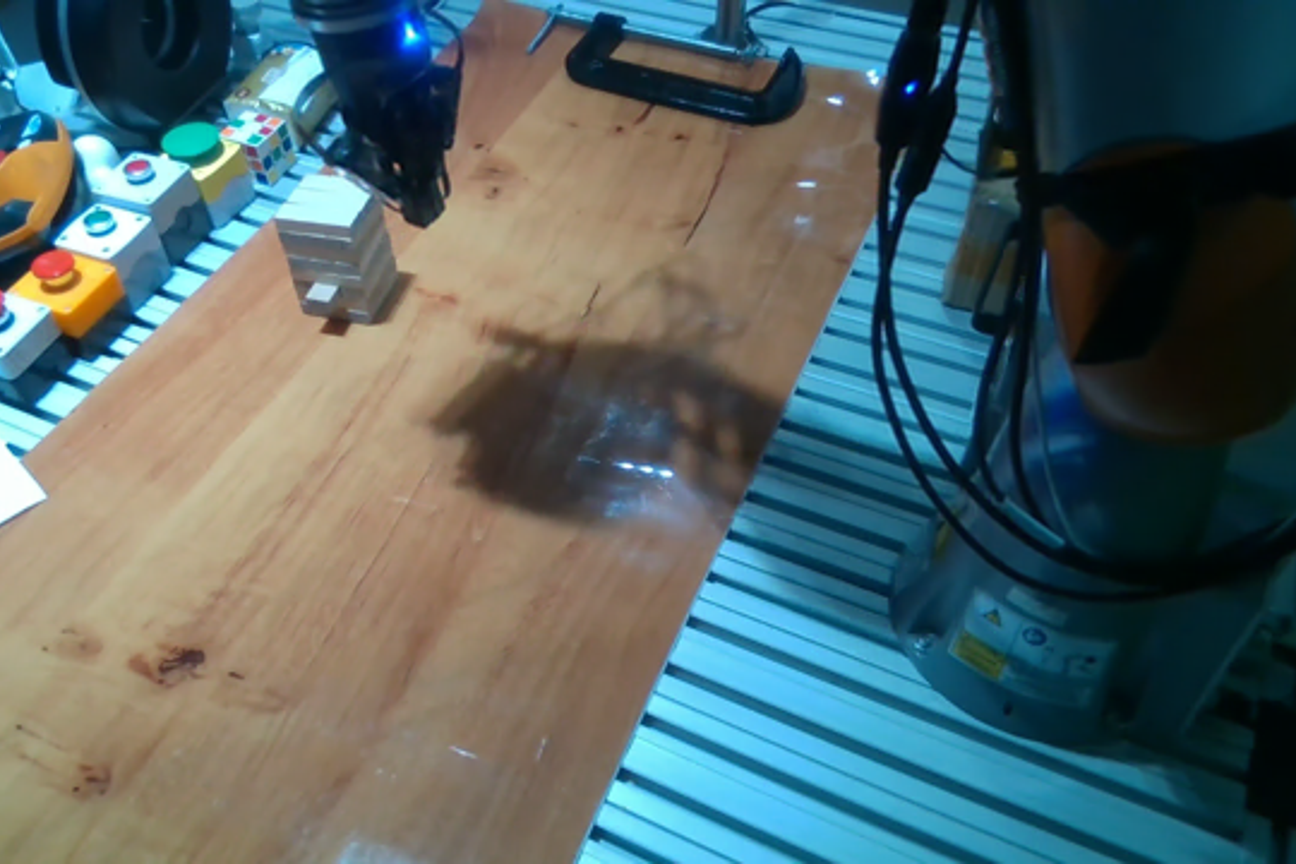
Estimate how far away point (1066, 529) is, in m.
0.66
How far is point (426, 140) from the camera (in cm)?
80.5
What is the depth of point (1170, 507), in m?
0.65
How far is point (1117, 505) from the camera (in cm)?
65.5
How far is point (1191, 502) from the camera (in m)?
0.65
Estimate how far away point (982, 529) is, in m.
0.71
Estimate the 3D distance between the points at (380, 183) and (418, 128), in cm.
5.2
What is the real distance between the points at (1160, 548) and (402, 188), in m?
0.56
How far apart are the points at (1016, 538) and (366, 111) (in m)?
0.51
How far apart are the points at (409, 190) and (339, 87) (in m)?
0.10
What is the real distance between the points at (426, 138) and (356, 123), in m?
0.06
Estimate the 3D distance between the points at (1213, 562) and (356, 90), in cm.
62.0
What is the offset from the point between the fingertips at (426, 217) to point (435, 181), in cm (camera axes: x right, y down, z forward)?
1.0, -2.3, -2.2
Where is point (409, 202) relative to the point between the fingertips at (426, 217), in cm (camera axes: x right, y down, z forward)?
-0.9, -0.5, -3.2
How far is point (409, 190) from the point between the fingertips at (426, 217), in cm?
4.0
